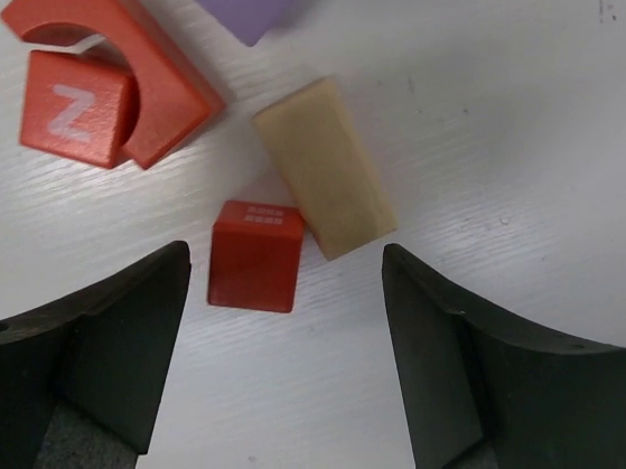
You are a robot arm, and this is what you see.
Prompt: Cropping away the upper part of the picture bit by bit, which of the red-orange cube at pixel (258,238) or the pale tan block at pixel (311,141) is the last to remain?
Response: the red-orange cube

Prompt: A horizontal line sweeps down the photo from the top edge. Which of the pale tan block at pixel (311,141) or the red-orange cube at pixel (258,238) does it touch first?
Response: the pale tan block

